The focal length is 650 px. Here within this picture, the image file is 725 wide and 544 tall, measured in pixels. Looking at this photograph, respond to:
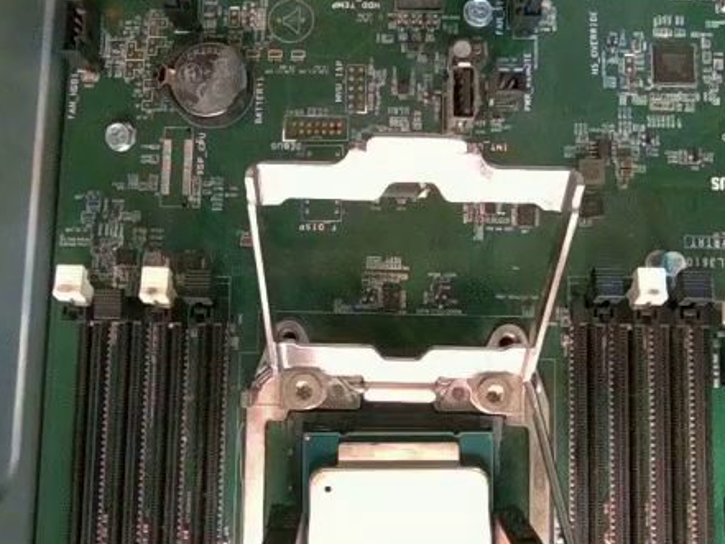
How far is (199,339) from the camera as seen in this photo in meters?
0.16

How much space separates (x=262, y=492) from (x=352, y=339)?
44 mm

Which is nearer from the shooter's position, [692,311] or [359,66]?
[692,311]

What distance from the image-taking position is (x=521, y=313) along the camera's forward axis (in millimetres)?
166

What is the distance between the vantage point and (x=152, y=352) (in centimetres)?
16.3

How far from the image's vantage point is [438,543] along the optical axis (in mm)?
149

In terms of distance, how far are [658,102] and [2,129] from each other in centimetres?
16.4

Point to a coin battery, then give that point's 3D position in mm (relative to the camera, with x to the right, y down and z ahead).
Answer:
(209, 79), at (-39, -49, 166)

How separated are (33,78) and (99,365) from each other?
0.245ft

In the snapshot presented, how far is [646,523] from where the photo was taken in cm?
15.9

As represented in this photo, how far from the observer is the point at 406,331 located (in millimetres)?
167

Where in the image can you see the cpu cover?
(403,173)

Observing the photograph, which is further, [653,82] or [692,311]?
[653,82]

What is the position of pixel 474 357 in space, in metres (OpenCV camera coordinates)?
(0.026, 0.020, 0.154)

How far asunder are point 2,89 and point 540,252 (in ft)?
0.45

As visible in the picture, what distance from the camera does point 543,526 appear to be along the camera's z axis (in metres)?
0.16

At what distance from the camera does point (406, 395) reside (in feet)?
0.52

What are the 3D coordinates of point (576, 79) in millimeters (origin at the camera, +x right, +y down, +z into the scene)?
(57, -51, 171)
